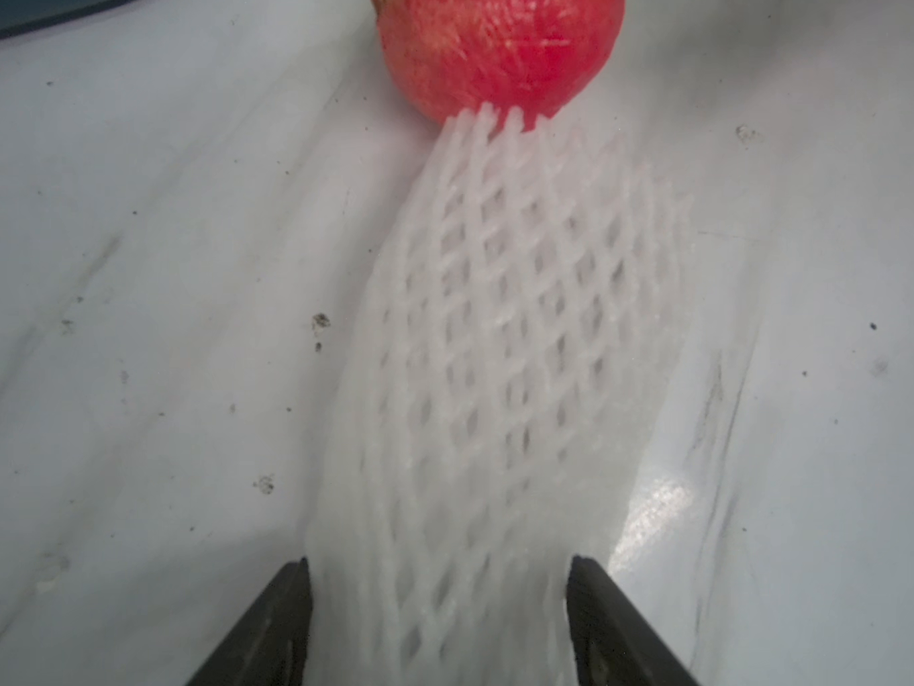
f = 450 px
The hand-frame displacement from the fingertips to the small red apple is 11 mm right, 100 mm up and 46 mm forward.
